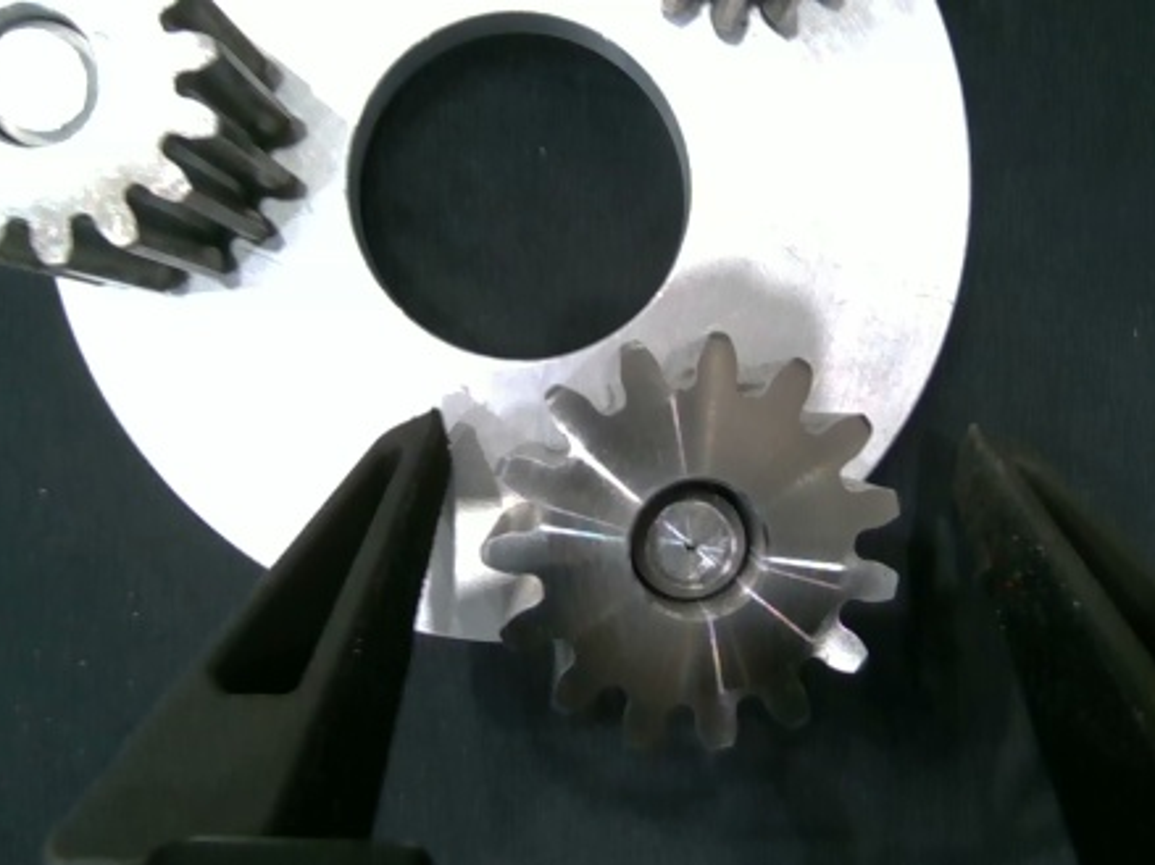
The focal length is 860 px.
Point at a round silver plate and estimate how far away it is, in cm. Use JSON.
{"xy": [259, 377], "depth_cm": 12.4}
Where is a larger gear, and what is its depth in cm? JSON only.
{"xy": [693, 516], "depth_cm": 10.7}
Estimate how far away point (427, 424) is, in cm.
11.8
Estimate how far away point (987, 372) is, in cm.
14.0
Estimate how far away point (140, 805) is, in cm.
6.7
